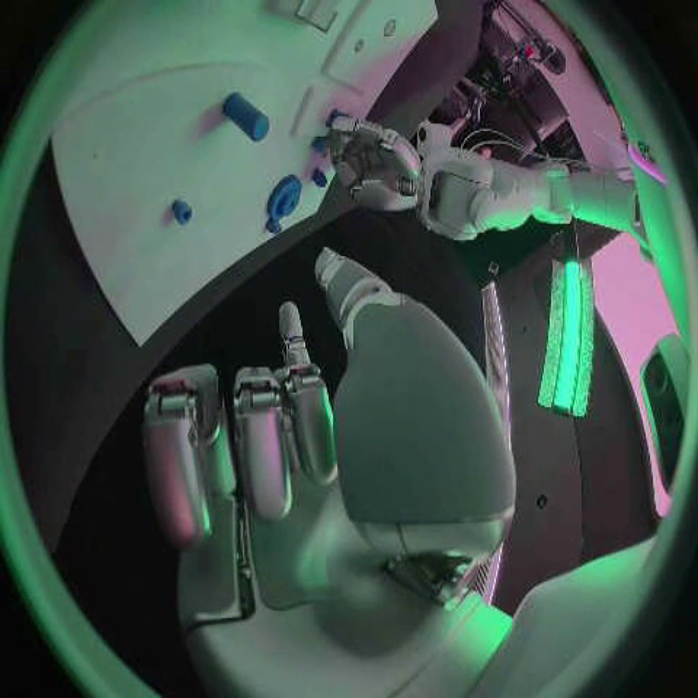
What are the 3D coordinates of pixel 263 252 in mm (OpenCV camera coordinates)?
(-154, -149, 343)

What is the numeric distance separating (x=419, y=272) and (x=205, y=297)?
1.460 metres

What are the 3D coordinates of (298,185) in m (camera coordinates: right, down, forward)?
(-0.065, -0.190, 0.243)

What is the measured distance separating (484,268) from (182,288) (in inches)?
116.22

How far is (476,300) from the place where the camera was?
2007mm

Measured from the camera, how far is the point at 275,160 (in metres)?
0.179

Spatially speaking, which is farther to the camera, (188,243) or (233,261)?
(233,261)

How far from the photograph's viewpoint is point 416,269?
139.5 centimetres

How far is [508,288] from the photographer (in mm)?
1886

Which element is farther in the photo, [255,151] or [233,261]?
[233,261]

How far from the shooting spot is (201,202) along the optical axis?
13.2cm

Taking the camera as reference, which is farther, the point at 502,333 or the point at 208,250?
the point at 502,333

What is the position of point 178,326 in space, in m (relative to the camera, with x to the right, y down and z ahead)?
(-0.248, -0.026, 0.230)

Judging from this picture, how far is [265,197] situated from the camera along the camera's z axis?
21.7 centimetres

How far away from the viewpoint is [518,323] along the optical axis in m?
1.575

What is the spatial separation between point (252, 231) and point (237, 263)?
0.064m

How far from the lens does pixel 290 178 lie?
0.224m

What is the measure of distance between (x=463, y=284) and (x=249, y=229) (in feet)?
7.379

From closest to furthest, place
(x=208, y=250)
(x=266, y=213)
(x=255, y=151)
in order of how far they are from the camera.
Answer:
(x=255, y=151) < (x=208, y=250) < (x=266, y=213)

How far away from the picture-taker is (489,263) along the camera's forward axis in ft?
6.809

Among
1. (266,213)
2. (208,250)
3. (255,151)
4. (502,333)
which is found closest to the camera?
(255,151)

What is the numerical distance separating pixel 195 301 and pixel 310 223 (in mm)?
305
